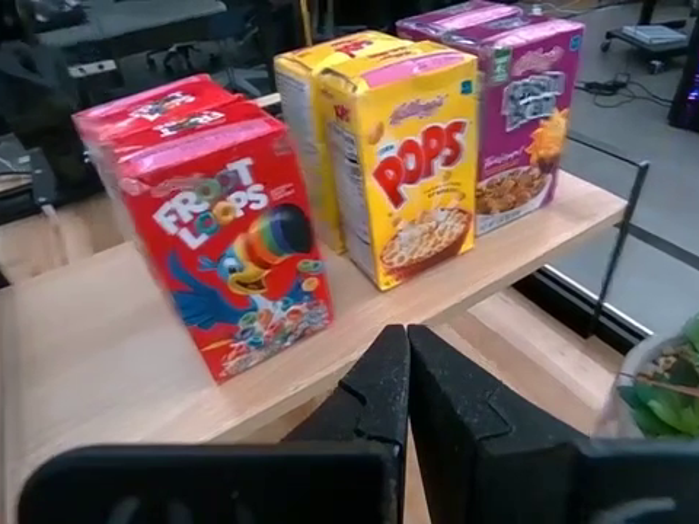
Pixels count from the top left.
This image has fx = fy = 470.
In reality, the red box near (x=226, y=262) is 7.1 centimeters wide.
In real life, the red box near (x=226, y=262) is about 12.7 centimeters long.
